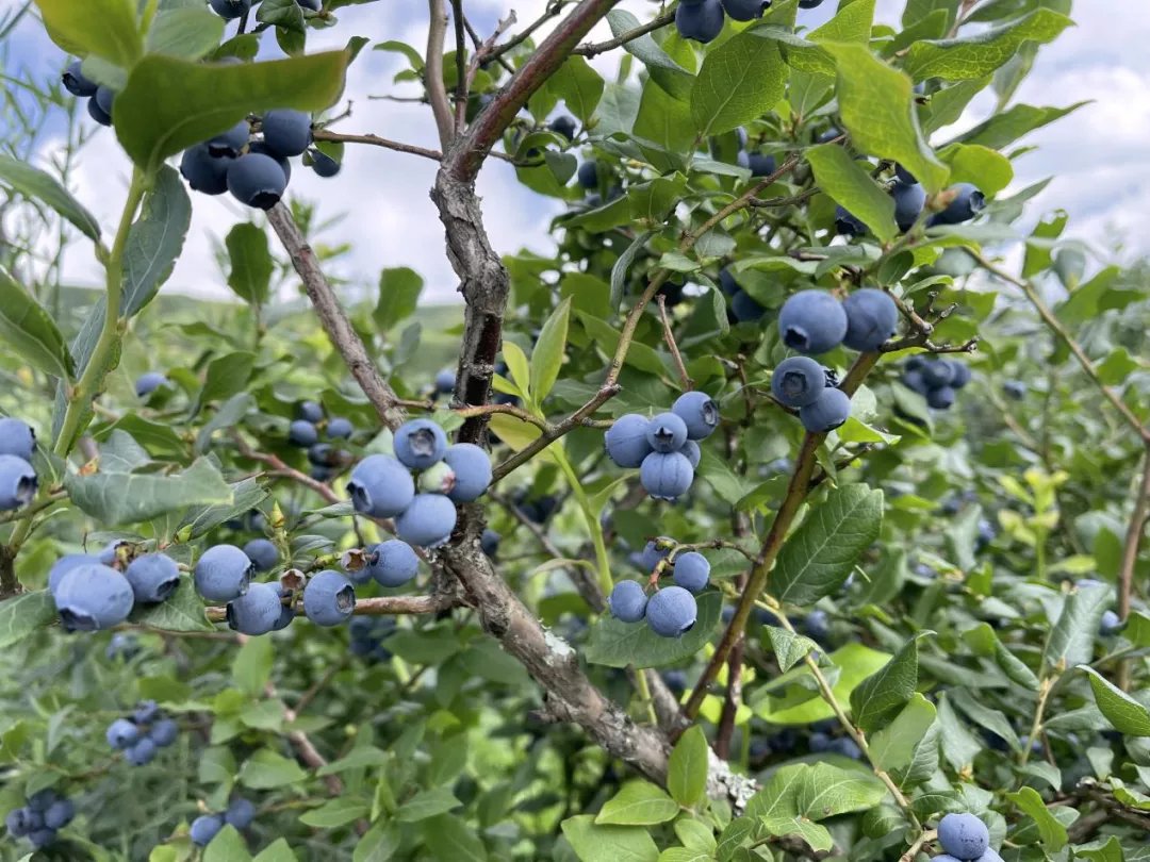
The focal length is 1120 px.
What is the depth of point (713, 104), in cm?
27.1
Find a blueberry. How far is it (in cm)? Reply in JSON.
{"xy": [94, 598], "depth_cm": 20.8}
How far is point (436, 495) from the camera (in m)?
0.218
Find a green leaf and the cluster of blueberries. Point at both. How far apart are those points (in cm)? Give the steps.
Green leaf: at (214, 99), depth ≈ 19.5 cm
Cluster of blueberries: at (433, 483), depth ≈ 21.8 cm
Gap across the image ≈ 7.6 cm
Depth gap = 21.8 − 19.5 = 2.3 cm
Distance = √(gap across the image² + depth gap²) = √(7.6² + 2.3²) = 7.9 cm
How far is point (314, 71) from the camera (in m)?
0.193
